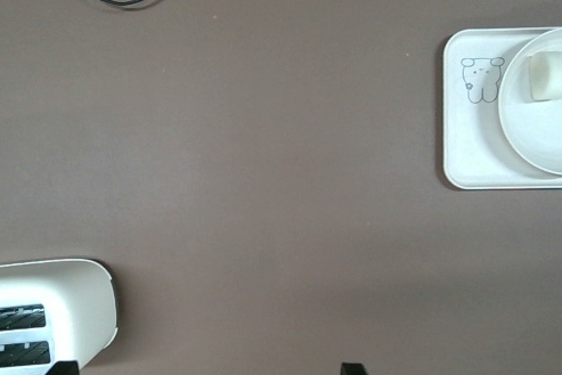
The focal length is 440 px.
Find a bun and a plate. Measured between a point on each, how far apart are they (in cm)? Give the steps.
Bun: at (554, 74), depth ≈ 60.8 cm
Plate: at (554, 137), depth ≈ 61.5 cm
Difference in the image plane ≈ 8.6 cm
Depth difference = 61.5 − 60.8 = 0.7 cm
Total distance = √(difference in the image plane² + depth difference²) = √(8.6² + 0.7²) = 8.6 cm
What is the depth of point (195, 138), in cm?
63.4
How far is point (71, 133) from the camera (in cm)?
63.8
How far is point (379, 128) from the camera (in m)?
0.626
